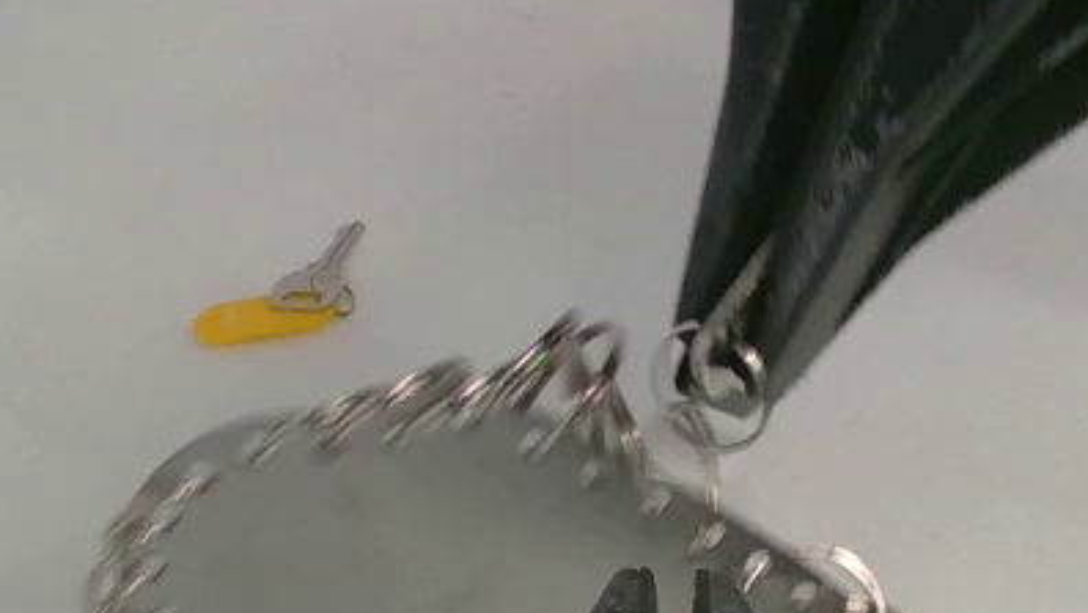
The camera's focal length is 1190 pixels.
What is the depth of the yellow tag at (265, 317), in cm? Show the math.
Physical span ≈ 3.8 cm
Edge pixels: (193, 330), (309, 310)
Apparent span = √((309 - 193)² + (330 - 310)²) = 118 px
Depth = focal length × physical span / apparent span = 1190 × 3.8 / 118 = 38.3 cm
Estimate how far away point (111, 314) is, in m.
0.402
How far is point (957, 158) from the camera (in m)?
0.146
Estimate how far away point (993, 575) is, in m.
0.310
